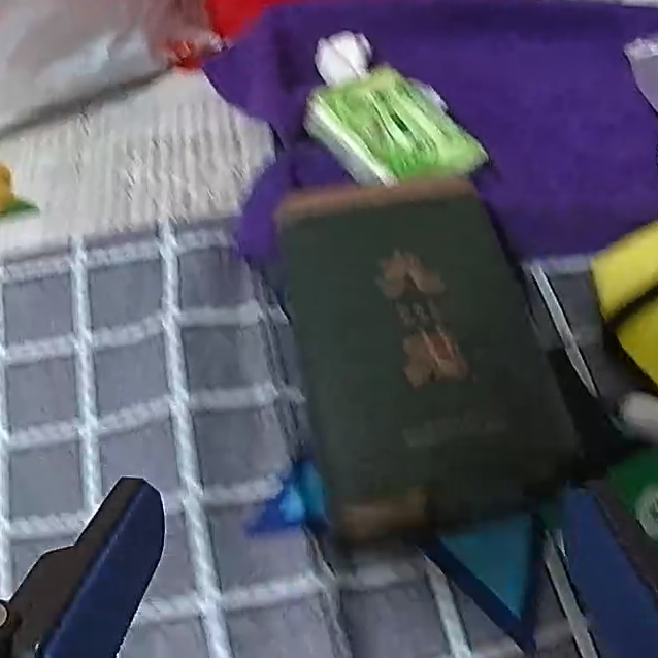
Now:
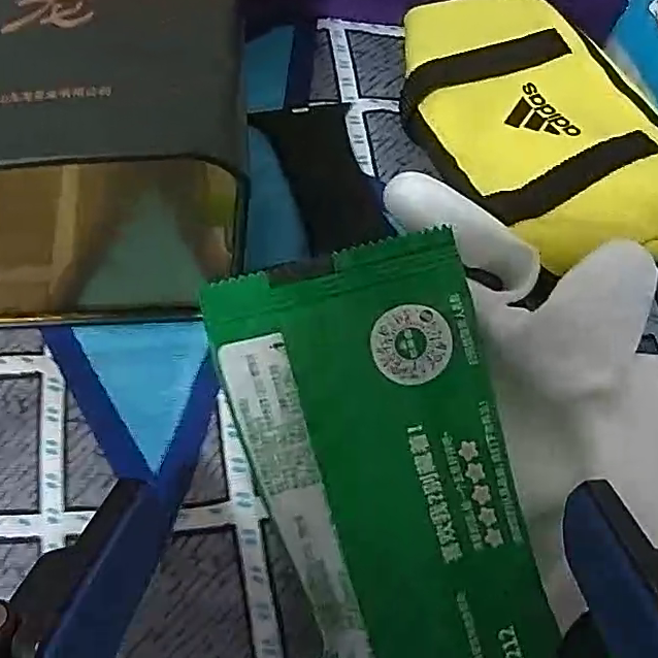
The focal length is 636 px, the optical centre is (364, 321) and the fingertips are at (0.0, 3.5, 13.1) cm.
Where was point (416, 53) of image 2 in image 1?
[608, 300]
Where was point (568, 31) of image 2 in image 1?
out of view
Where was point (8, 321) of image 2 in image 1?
[389, 540]
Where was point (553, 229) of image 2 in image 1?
out of view
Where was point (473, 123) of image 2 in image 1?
[654, 343]
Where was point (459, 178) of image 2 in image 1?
[654, 387]
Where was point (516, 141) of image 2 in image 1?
out of view
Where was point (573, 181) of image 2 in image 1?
out of view
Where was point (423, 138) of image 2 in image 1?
[622, 359]
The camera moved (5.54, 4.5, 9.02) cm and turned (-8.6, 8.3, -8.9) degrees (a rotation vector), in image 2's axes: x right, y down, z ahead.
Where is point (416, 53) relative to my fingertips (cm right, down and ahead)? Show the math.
In image 1: (608, 300)
Lens distortion: too large to triangulate
Depth by eye ~ 18.0 cm
Right of the camera ~ 1.6 cm
Down from the camera ~ -8.1 cm
From the fingertips = (right, down, depth) - fingertips = (1.6, -8.1, 18.0) - (0.0, 3.5, 13.1) = (1.6, -11.6, 4.9) cm
Between the fingers? no
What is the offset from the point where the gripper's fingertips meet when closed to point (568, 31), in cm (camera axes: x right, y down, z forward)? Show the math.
In image 1: out of view, so can't triangulate
Depth by eye ~ 18.8 cm
Right of the camera ~ 6.8 cm
Down from the camera ~ -9.7 cm
From the fingertips = (right, down, depth) - fingertips = (6.8, -9.7, 18.8) - (0.0, 3.5, 13.1) = (6.8, -13.2, 5.7) cm
Between the fingers? no
